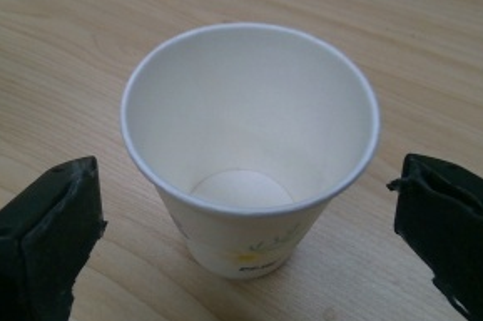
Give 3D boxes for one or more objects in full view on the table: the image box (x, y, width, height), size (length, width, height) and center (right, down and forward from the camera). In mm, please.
- white paper cup: [122, 23, 257, 256]; [69, 68, 82]; [0, 6, 137] mm

